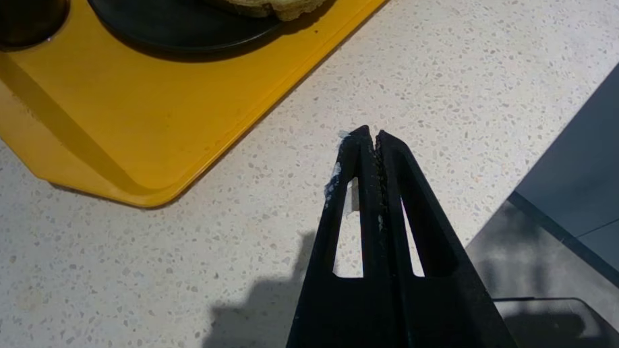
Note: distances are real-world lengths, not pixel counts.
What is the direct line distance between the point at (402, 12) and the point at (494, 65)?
approximately 8.7 centimeters
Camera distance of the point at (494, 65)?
approximately 33.4 centimeters
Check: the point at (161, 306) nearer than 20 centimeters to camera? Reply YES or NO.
NO
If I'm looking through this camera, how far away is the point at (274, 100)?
approximately 31.6 centimeters
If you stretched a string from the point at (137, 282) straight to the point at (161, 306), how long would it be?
approximately 2.3 centimeters
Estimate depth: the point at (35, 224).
approximately 30.8 centimeters
